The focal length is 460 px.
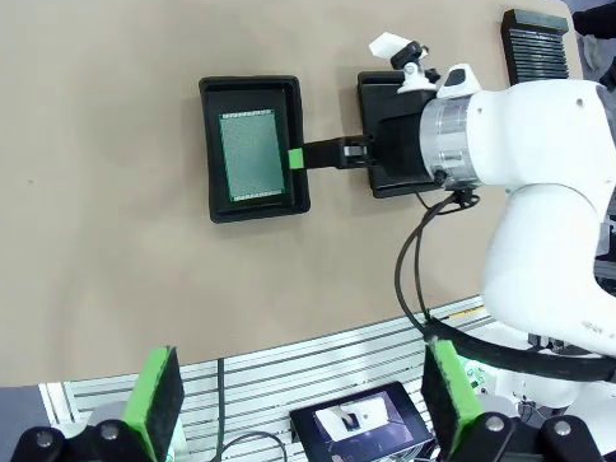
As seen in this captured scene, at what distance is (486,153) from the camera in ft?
1.185

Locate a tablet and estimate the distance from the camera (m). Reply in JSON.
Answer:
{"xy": [359, 424], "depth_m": 0.817}

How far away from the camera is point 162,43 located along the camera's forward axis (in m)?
0.561

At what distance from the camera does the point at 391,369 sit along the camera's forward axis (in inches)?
35.66

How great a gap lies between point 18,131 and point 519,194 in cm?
58.1

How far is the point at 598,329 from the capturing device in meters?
0.331

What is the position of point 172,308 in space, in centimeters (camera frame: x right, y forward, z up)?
(-18.4, 60.0, -10.7)

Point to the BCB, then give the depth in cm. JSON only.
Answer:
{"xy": [251, 153], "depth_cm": 62.1}

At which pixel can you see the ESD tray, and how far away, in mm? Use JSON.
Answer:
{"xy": [214, 155], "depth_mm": 577}

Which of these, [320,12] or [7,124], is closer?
[7,124]

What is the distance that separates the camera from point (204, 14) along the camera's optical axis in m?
0.578

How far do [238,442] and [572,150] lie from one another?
75.0cm

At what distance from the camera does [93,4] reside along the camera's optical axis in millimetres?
518

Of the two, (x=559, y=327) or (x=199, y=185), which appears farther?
(x=199, y=185)

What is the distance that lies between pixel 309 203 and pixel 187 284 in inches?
7.91

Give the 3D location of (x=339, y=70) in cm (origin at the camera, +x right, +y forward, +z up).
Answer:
(4.8, 66.0, 24.1)

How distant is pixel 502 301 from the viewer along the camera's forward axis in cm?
35.5

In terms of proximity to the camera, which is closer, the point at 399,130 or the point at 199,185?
the point at 399,130

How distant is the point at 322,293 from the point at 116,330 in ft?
0.994

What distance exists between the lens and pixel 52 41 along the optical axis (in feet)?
1.655
